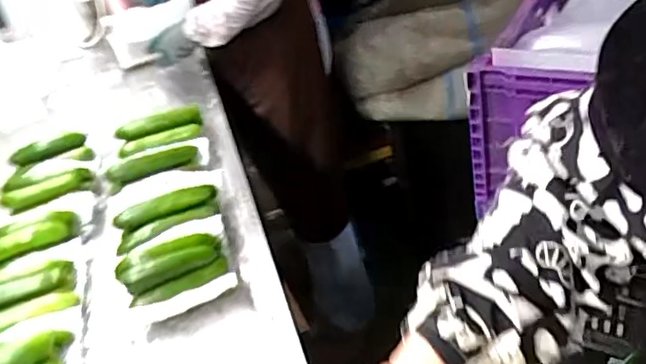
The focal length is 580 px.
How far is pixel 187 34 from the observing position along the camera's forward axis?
1.14 metres

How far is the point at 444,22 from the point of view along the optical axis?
135.8cm

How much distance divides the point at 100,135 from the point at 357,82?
594 millimetres

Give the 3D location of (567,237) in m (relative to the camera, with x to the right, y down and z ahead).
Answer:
(0.151, 0.034, 0.358)

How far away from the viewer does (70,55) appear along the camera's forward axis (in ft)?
4.75

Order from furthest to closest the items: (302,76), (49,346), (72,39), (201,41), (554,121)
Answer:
1. (72,39)
2. (302,76)
3. (201,41)
4. (49,346)
5. (554,121)

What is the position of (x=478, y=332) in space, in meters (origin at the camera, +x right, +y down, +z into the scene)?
(0.095, 0.092, 0.355)

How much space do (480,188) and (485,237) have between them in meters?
0.33

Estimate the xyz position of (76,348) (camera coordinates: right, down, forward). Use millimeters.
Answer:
(-285, 193, 674)

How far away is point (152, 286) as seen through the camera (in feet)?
2.30

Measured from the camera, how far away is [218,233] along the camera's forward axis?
0.77 meters

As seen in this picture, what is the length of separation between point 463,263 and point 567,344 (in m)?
0.08

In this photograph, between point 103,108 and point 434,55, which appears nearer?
point 103,108

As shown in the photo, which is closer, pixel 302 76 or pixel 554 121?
pixel 554 121

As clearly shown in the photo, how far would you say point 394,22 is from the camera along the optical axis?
1389 millimetres

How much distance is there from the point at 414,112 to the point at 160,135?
697mm

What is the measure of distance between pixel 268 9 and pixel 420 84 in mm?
498

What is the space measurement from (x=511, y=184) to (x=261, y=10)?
774 mm

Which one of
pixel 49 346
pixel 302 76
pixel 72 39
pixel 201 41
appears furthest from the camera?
pixel 72 39

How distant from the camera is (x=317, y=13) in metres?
1.33

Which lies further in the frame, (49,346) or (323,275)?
(323,275)

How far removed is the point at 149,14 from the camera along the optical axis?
123.6 centimetres

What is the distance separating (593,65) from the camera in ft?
1.86
